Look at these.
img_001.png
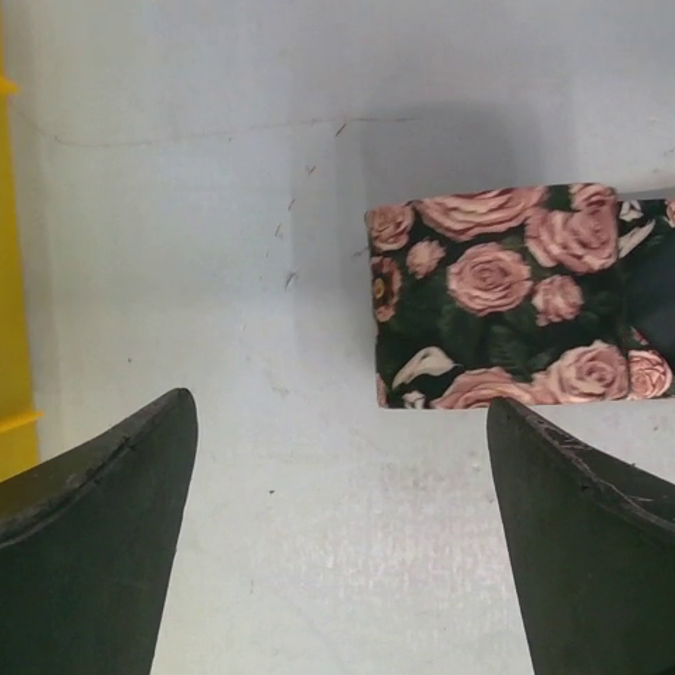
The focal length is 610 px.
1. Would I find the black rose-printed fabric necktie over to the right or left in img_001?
right
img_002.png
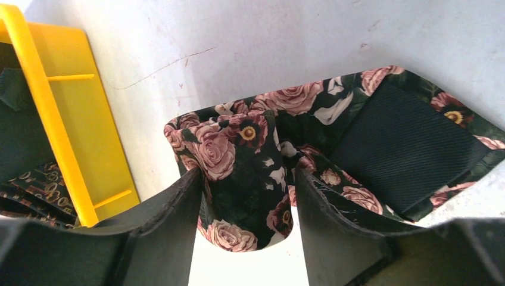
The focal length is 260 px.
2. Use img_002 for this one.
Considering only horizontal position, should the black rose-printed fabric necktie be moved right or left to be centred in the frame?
left
